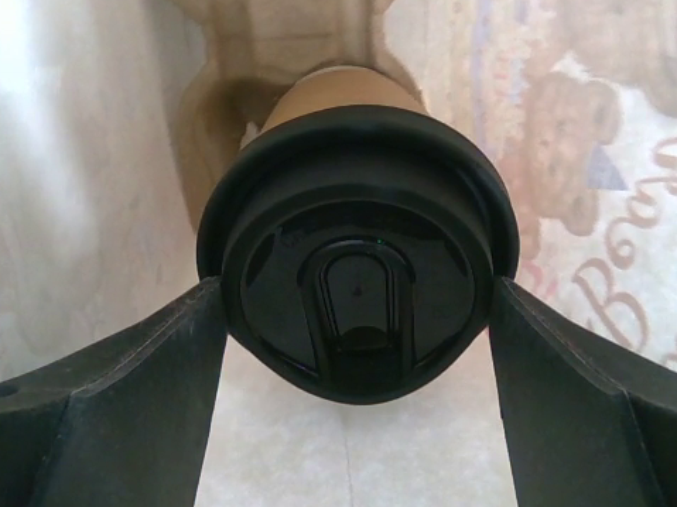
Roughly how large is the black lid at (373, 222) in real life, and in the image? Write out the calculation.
Real span ≈ 8.0 cm
Edges: (273, 368), (442, 124)
Span in pixels = √((442 - 273)² + (368 - 124)²) = 297 px
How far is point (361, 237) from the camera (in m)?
0.13
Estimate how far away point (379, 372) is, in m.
0.15
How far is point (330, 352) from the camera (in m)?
0.15
